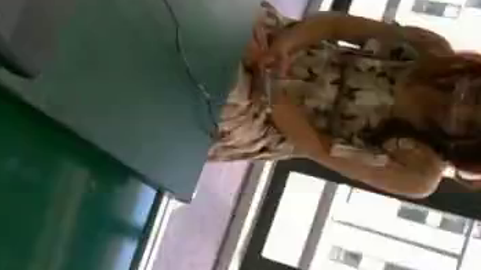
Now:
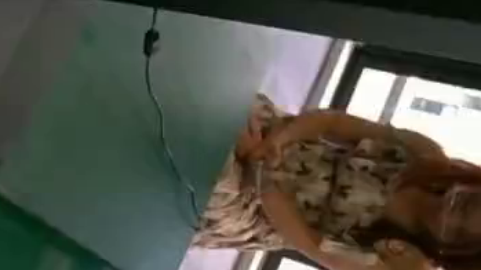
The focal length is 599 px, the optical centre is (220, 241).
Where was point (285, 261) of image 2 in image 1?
[293, 174]
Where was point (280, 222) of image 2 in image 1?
[290, 130]
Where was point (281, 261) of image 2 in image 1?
[289, 174]
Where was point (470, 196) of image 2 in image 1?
[480, 88]
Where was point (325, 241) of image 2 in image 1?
[336, 145]
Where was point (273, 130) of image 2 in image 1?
[278, 37]
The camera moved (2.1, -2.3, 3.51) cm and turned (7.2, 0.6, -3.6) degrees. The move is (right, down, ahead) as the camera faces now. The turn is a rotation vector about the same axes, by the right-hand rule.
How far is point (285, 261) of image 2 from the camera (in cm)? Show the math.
In image 1: (293, 174)
Lens distortion: small
With the camera's turn undone = (293, 174) rotated by (-7.2, -0.6, 3.6) degrees = (288, 254)
Shift in y = 254 - 261 = -7 px, too small to triangulate
Depth by eye: about 292.3 cm
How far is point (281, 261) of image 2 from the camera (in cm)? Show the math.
In image 1: (289, 174)
Lens distortion: small
With the camera's turn undone = (289, 174) rotated by (-7.2, -0.6, 3.6) degrees = (284, 254)
Shift in y = 254 - 261 = -7 px, too small to triangulate
Depth by eye: about 292.6 cm
